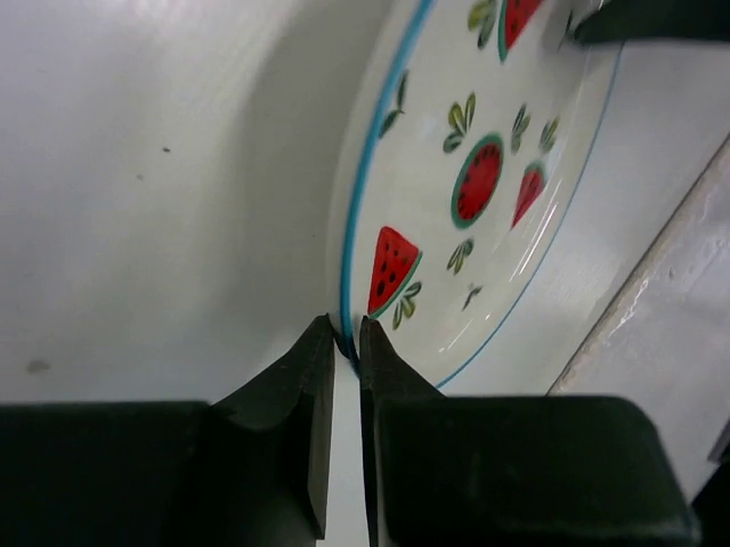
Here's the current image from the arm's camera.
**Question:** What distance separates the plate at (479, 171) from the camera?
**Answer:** Roughly 0.195 metres from the viewpoint.

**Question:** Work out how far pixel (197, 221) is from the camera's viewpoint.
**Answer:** Looks like 0.169 metres.

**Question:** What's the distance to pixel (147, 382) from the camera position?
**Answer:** Pixel (147, 382) sits about 0.184 metres away.

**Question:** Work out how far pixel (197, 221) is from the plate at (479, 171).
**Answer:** Straight line: 0.119 metres.

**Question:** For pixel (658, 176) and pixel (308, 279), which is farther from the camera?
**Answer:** It would be pixel (658, 176).

